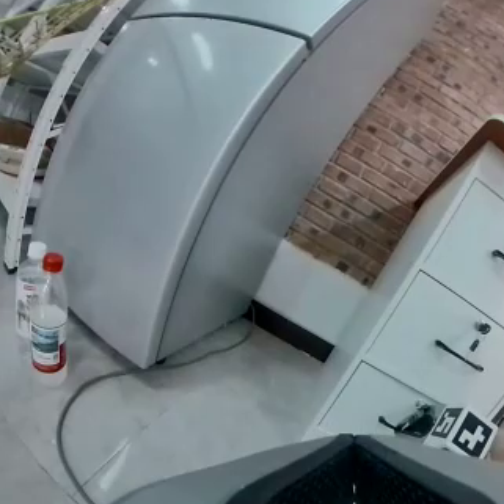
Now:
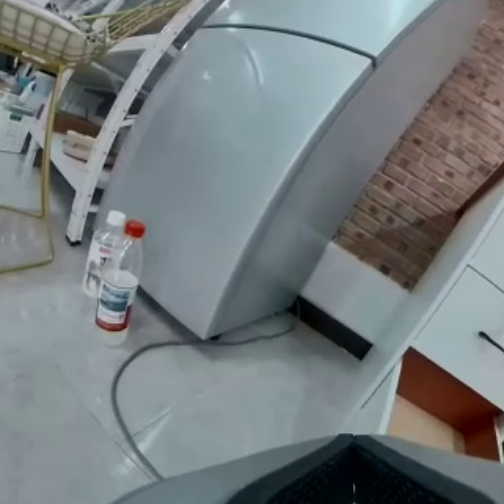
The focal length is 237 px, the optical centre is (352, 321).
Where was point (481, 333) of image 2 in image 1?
[437, 342]
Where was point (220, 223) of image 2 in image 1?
[144, 242]
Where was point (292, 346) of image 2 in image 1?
[249, 356]
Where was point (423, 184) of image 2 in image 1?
[378, 174]
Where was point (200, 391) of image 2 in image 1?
[146, 426]
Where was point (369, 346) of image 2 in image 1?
[331, 347]
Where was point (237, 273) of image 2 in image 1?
[169, 295]
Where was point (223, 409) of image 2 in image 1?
[172, 442]
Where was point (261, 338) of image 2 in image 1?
[213, 353]
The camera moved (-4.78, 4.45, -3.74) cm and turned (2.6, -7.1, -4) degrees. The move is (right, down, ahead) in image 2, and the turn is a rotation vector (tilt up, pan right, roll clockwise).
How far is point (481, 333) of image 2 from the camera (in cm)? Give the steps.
In image 1: (437, 342)
Lens distortion: too large to triangulate
Depth by eye ≈ 42.0 cm
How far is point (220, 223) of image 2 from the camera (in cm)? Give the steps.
In image 1: (144, 242)
Lens distortion: too large to triangulate
Depth by eye ≈ 39.3 cm
